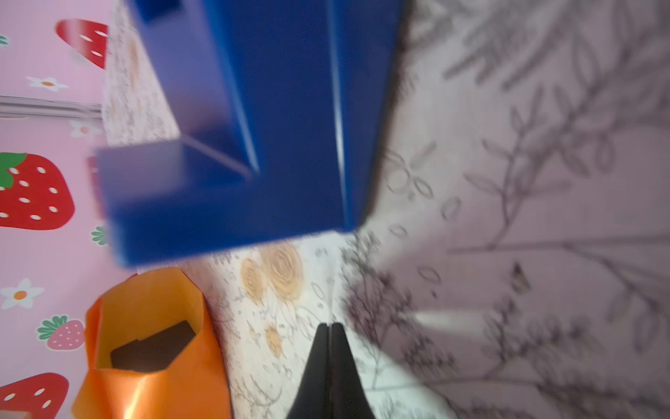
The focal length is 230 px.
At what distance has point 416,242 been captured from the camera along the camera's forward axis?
0.076 meters

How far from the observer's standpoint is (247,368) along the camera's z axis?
194mm

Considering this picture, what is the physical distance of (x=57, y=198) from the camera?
60.1cm

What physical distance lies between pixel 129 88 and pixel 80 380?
0.723 m

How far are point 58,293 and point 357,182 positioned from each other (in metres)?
0.886

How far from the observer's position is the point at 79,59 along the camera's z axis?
1.577ft

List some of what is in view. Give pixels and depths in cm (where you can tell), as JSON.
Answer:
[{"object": "wrapping paper", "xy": [163, 391], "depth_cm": 17.3}, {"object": "blue tape dispenser", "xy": [271, 126], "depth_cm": 4.9}, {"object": "black gift box", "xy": [152, 348]}]

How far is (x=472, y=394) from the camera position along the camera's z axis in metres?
0.072

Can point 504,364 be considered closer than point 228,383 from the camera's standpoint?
Yes

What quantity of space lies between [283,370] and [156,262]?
0.137 metres

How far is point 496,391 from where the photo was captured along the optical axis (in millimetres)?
67

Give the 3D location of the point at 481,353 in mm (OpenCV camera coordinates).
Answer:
(44, 40, 68)

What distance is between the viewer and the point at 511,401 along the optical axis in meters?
0.065

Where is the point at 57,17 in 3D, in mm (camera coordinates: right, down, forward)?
(-453, -290, 388)

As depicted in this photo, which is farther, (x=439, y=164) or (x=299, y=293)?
(x=299, y=293)

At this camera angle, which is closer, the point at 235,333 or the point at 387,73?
the point at 387,73

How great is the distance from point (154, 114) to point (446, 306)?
1.095 ft

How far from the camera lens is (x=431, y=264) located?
2.92 inches
